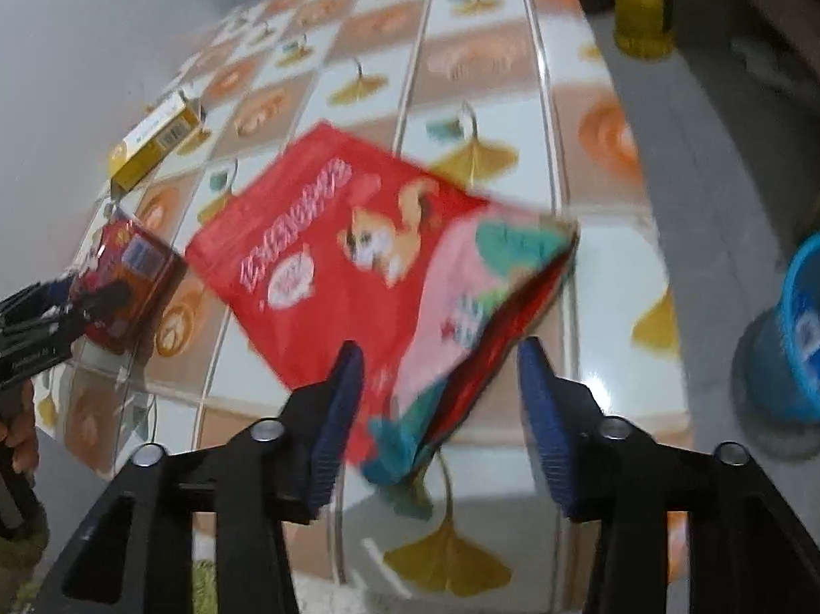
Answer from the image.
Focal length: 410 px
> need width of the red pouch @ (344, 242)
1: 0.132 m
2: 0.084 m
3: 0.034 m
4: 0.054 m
1
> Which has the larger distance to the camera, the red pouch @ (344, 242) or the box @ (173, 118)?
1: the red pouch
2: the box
2
